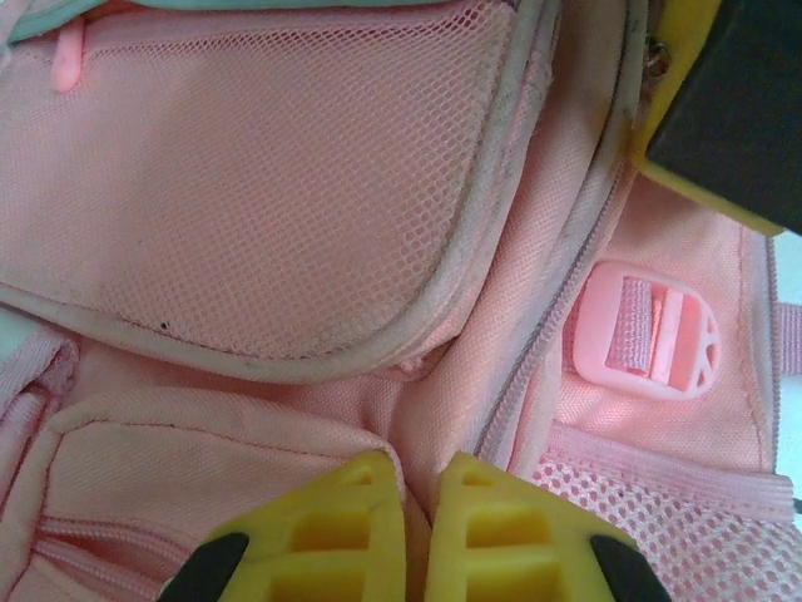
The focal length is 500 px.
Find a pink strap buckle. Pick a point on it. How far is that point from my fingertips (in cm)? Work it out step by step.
Where the fingertips would meet: at (406, 484), depth ≈ 9.4 cm
Pink strap buckle: at (689, 369), depth ≈ 11.8 cm
Forward = object depth − fingertip depth = 11.8 − 9.4 = 2.4 cm
Right of the fingertips ≈ 6.8 cm
Down from the fingertips ≈ -1.9 cm
Straight-line distance = √(forward² + right² + down²) = √(2.4² + 6.8² + (-1.9)²) = 7.5 cm
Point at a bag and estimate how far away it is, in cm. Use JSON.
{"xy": [313, 231], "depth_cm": 10.1}
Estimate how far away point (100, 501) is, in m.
0.112
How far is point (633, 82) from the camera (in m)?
0.095
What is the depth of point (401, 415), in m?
0.099
